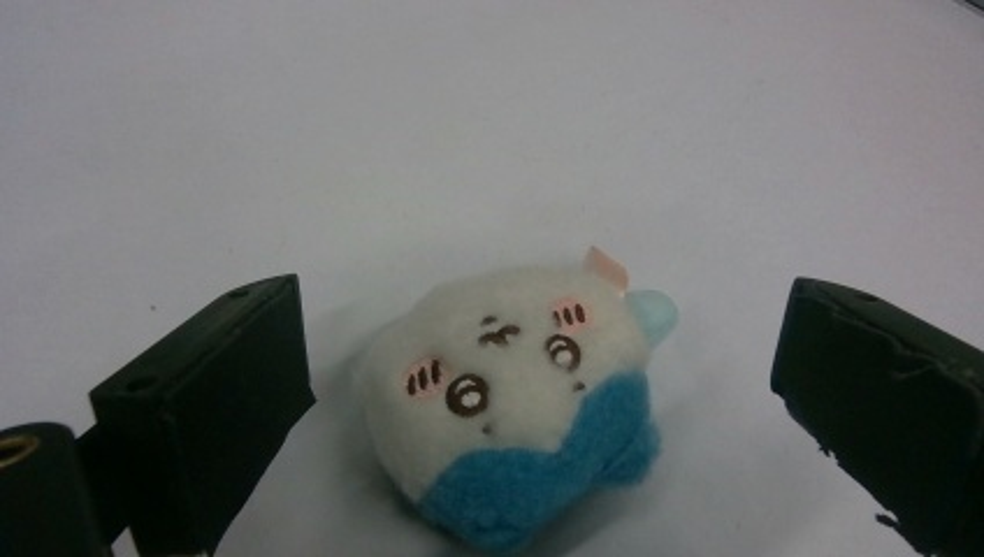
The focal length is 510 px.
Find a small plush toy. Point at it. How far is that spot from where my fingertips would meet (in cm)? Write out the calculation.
Where the fingertips would meet: pixel (535, 312), depth ~ 11.4 cm
Small plush toy: pixel (518, 407), depth ~ 9.7 cm
Ahead = object depth - fingertip depth = 9.7 - 11.4 = -1.7 cm
Right of the fingertips ~ -0.5 cm
Down from the fingertips ~ 1.7 cm
Total distance = sqrt(ahead**2 + right**2 + down**2) = sqrt((-1.7)**2 + (-0.5)**2 + 1.7**2) = 2.5 cm
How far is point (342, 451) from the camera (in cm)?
12.3
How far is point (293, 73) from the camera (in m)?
0.195
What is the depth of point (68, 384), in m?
0.126
